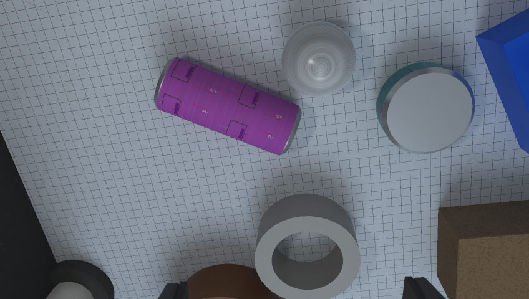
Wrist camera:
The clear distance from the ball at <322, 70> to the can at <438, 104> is 3.9 centimeters.
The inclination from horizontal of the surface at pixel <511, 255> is 0 degrees.
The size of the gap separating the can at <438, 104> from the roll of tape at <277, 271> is 9.6 centimeters.
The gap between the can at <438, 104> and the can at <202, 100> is 7.5 centimeters.
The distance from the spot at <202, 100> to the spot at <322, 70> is 11.0 centimeters.
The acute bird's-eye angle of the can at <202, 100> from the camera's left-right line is 21 degrees.
